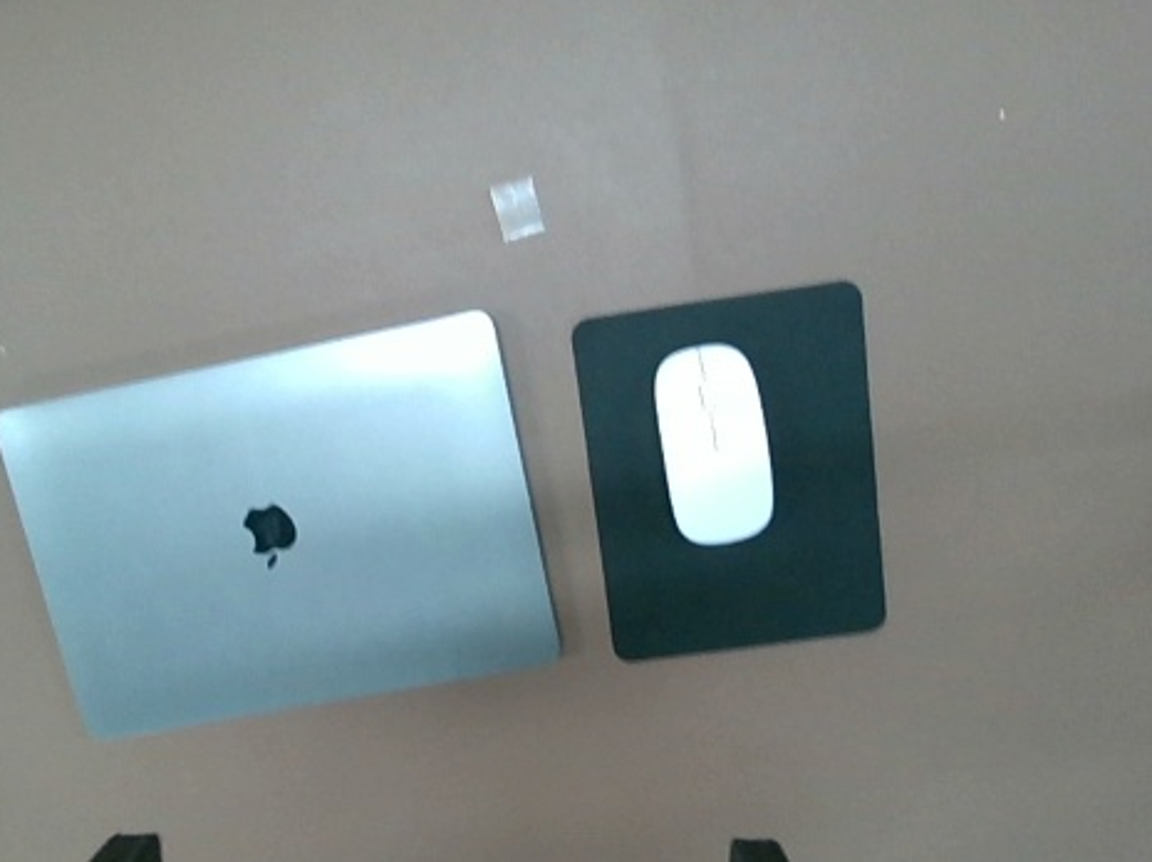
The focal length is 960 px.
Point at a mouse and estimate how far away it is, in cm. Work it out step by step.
Pixel: (707, 390)
Endpoints: (699, 344), (730, 542)
Span in pixels = √((730 − 699)² + (542 − 344)²) = 200 px
Actual span ≈ 11.7 cm
Depth = focal length × actual span ÷ span in pixels = 960 × 11.7 ÷ 200 = 56.2 cm
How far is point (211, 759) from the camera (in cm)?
60.9
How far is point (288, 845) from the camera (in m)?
0.618
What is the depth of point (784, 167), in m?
0.523
